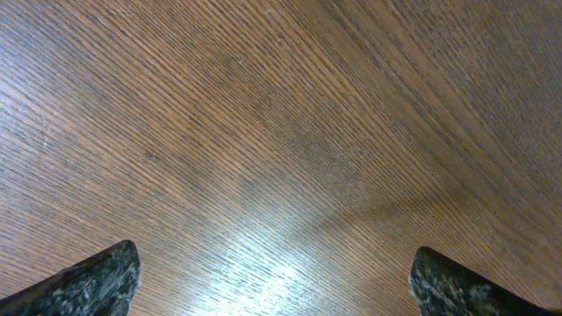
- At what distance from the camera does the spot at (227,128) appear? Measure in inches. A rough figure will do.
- 5 inches.
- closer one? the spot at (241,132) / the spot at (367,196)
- The spot at (241,132).
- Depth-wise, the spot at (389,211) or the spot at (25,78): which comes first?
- The spot at (25,78).
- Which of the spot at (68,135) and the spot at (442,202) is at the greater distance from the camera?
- The spot at (442,202).
